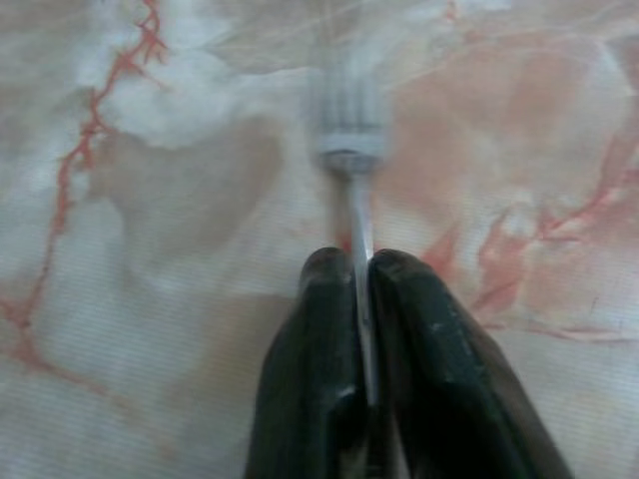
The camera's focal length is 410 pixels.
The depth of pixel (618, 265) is 112 mm.
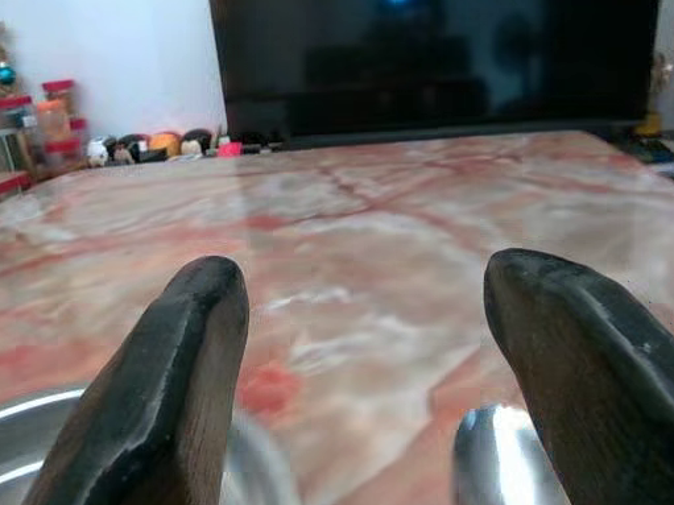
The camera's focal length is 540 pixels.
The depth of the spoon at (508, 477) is 205 mm.
